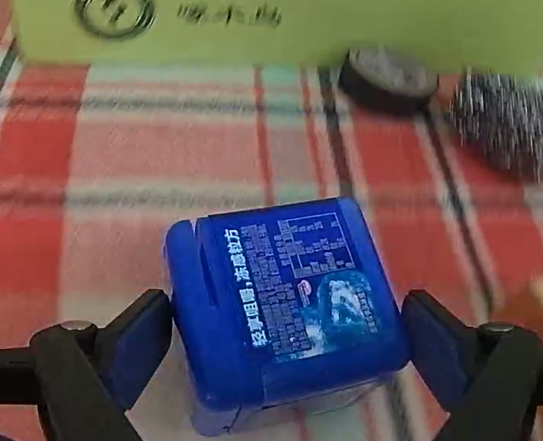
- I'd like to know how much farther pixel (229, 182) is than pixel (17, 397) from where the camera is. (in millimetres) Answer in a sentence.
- Depth difference is 140 mm.
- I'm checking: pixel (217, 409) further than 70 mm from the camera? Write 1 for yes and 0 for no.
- 1
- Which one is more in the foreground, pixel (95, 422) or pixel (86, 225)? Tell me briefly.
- Pixel (95, 422), it seems.
